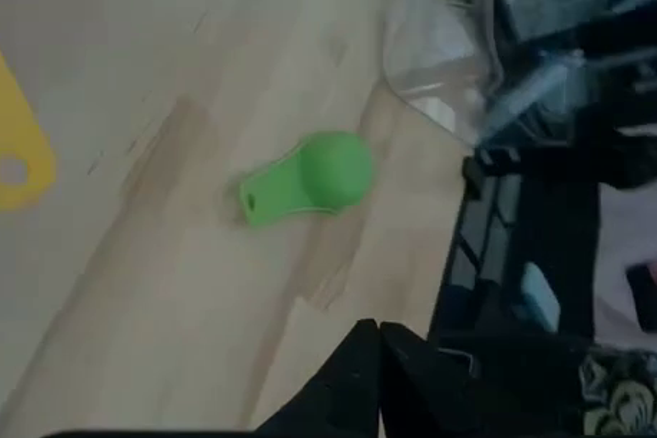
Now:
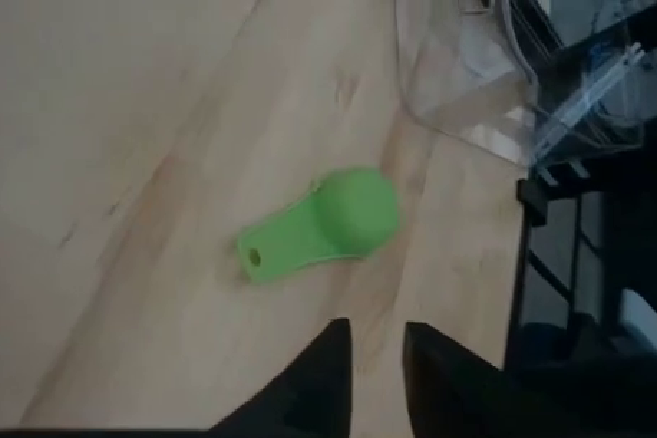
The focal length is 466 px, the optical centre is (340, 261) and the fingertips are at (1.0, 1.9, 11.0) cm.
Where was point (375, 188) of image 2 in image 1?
[356, 153]
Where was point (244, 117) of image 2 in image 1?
[248, 72]
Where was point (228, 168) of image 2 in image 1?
[232, 118]
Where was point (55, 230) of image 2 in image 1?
[81, 159]
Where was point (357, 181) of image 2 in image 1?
[341, 144]
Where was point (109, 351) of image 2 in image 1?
[126, 276]
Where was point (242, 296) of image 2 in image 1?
[237, 237]
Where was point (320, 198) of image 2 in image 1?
[306, 156]
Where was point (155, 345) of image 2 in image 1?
[165, 274]
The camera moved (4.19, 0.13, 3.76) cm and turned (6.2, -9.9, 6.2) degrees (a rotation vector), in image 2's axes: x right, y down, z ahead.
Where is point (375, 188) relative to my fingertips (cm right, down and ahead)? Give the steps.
Same point in image 1: (356, 153)
Lens distortion: small
Corrected for the turn = (356, 153) rotated by (-6.2, 9.9, -6.2) degrees = (428, 198)
Shift in x = 428 - 375 = 53 px
Pixels from centre = 428 - 340 = 88 px
Depth = (focal length · move right - pixels from centre · move ahead) / shift = (466 · 4.19 - 88 · 3.76) / 53 = (1952.54 - 330.88) / 53 = 1621.66 / 53 = 30.6 cm
Right of the camera = (x - centre x) · depth / focal length = (375 - 340) · 30.6 / 466 = 2.3 cm
Down from the camera = (y - centre y) · depth / focal length = (188 - 261) · 30.6 / 466 = -4.8 cm
From the fingertips = (right, down, depth) - fingertips = (2.3, -4.8, 30.6) - (1.0, 1.9, 11.0) = (1.3, -6.7, 19.6) cm
Between the fingers? no
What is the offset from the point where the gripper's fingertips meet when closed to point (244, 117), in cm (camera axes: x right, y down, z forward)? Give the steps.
Same point in image 1: (248, 72)
Lens distortion: small
Corrected for the turn = (248, 72) rotated by (-6.2, 9.9, -6.2) degrees = (315, 138)
Shift in x = 315 - 244 = 71 px
Pixels from centre = 315 - 340 = -25 px
Depth = (focal length · move right - pixels from centre · move ahead) / shift = (466 · 4.19 - (-25) · 3.76) / 71 = (1952.54 - (-94)) / 71 = 2046.54 / 71 = 28.8 cm
Right of the camera = (x - centre x) · depth / focal length = (244 - 340) · 28.8 / 466 = -5.9 cm
Down from the camera = (y - centre y) · depth / focal length = (117 - 261) · 28.8 / 466 = -8.9 cm
From the fingertips = (right, down, depth) - fingertips = (-5.9, -8.9, 28.8) - (1.0, 1.9, 11.0) = (-6.9, -10.8, 17.8) cm
Between the fingers? no
